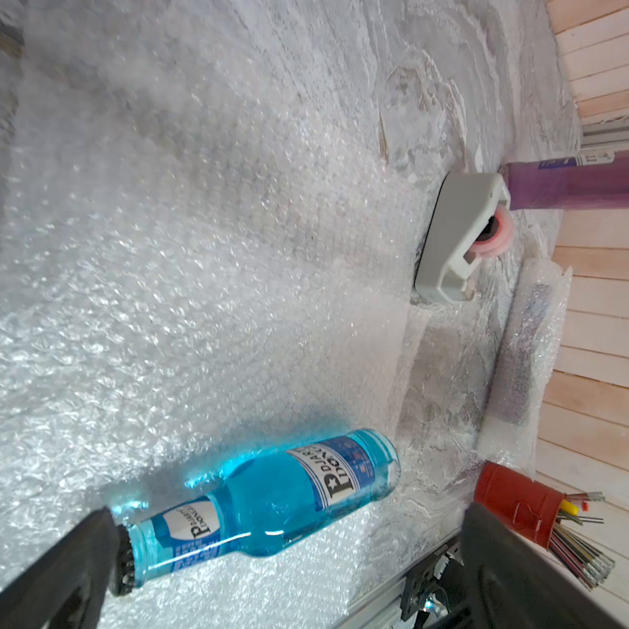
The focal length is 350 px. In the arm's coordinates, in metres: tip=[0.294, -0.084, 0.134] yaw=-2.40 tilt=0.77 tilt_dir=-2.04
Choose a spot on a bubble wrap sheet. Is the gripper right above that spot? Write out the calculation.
Bubble wrap sheet: at (111, 202)
Going straight down, the gripper lands at: (132, 388)
Gap right in the picture ~ -0.001 m
Gap up in the picture ~ 0.085 m
Picture right, in the arm's axes = (cos(yaw), sin(yaw)) = (cos(-2.40), sin(-2.40)) = (-0.737, -0.675)
Picture up, in the arm's axes = (-sin(yaw), cos(yaw)) = (0.675, -0.737)
Move = gap right * picture right + gap up * picture up = -0.001 * (-0.737, -0.675) + 0.085 * (0.675, -0.737) = (0.058, -0.062) m
New position = tip + move = (0.294, -0.084) + (0.058, -0.062) = (0.352, -0.146) m
Distance to move = sqrt(0.058**2 + (-0.062)**2) = 0.085 m
Lined up (within 0.02 m)? 0.085 >= 0.02, so no
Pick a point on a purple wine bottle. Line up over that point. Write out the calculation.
Purple wine bottle: at (618, 180)
Going straight down, the gripper lands at: (132, 388)
Gap right in the picture ~ 0.432 m
Gap up in the picture ~ 0.118 m
Picture right, in the arm's axes = (cos(yaw), sin(yaw)) = (cos(-2.40), sin(-2.40)) = (-0.737, -0.675)
Picture up, in the arm's axes = (-sin(yaw), cos(yaw)) = (0.675, -0.737)
Move = gap right * picture right + gap up * picture up = 0.432 * (-0.737, -0.675) + 0.118 * (0.675, -0.737) = (-0.239, -0.379) m
New position = tip + move = (0.294, -0.084) + (-0.239, -0.379) = (0.055, -0.463) m
Distance to move = sqrt((-0.239)**2 + (-0.379)**2) = 0.448 m
Lined up before the move (within 0.02 m)? 0.448 >= 0.02, so no
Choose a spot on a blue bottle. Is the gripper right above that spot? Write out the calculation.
Blue bottle: at (293, 490)
Going straight down, the gripper lands at: (132, 388)
Gap right in the picture ~ 0.073 m
Gap up in the picture ~ -0.070 m
Picture right, in the arm's axes = (cos(yaw), sin(yaw)) = (cos(-2.40), sin(-2.40)) = (-0.737, -0.675)
Picture up, in the arm's axes = (-sin(yaw), cos(yaw)) = (0.675, -0.737)
Move = gap right * picture right + gap up * picture up = 0.073 * (-0.737, -0.675) + (-0.070) * (0.675, -0.737) = (-0.101, 0.002) m
New position = tip + move = (0.294, -0.084) + (-0.101, 0.002) = (0.193, -0.082) m
Distance to move = sqrt((-0.101)**2 + 0.002**2) = 0.101 m
Lined up (within 0.02 m)? 0.101 >= 0.02, so no
